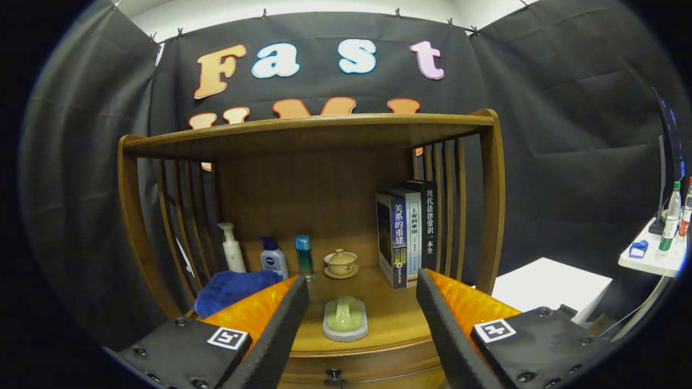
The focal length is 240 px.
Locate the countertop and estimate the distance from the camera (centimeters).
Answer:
(390, 321), 38.3 centimeters

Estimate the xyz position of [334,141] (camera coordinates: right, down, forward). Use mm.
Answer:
(-23, -114, 439)

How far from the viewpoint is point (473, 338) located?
2.51 inches

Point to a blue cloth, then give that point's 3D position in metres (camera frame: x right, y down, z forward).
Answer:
(232,290), at (-0.242, 0.235, 0.421)

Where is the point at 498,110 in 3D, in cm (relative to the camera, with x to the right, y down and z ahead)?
(89.7, -55.7, 109.4)

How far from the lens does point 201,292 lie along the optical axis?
1.251ft

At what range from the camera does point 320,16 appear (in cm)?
93.1

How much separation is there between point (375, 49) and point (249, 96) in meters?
0.691

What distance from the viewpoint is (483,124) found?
29.1 cm

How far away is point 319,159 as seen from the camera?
2.081 ft

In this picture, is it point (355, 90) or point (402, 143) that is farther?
point (355, 90)

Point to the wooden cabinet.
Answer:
(323, 200)

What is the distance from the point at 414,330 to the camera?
34.2 centimetres

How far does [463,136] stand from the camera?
379mm

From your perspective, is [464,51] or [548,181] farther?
[464,51]

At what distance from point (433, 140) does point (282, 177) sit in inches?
15.86

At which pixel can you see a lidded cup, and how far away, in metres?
(342, 263), 0.567 metres

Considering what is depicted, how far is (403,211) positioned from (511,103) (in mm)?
1174

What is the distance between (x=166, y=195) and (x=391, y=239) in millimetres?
474

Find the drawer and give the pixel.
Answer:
(361,366)

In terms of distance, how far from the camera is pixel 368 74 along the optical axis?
99.3 cm

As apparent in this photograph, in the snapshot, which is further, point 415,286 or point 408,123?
point 415,286
